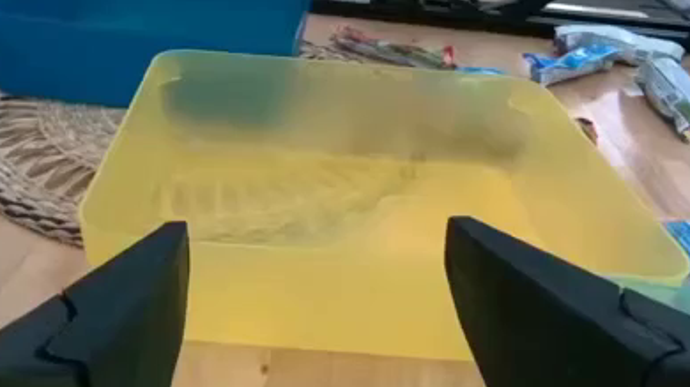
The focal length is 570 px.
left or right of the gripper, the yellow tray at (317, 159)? Right
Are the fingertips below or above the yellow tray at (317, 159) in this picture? Below
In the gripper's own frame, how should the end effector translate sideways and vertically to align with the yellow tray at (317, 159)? 1.2 inches right, 4.0 inches down
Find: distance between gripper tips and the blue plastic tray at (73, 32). About 14.3 inches
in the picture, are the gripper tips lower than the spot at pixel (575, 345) No
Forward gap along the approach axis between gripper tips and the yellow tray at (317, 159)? About 11.2 inches
